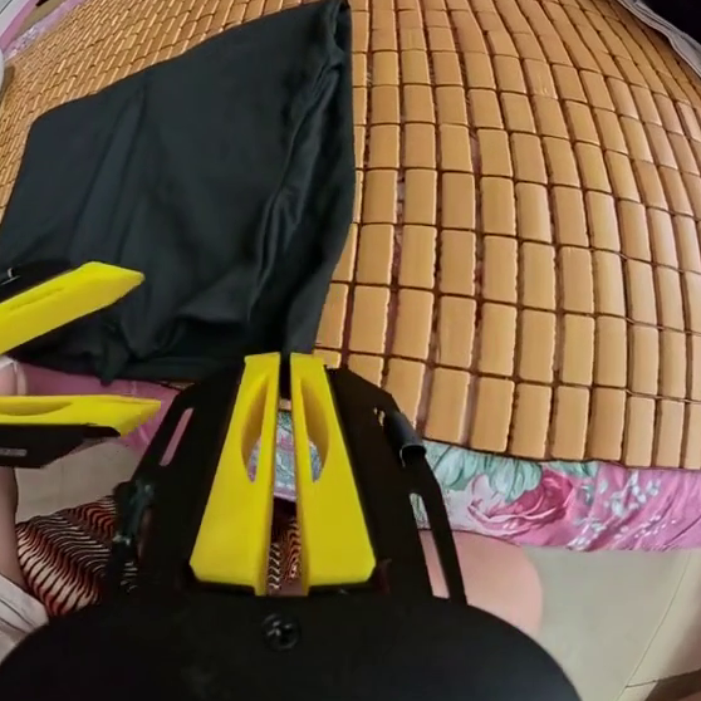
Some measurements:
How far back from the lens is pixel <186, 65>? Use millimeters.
about 277 mm
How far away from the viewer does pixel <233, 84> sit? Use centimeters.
about 26.3 cm
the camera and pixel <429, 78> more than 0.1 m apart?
yes
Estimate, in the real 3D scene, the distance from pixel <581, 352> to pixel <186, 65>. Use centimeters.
about 44.1 cm
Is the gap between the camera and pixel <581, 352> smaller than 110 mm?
no
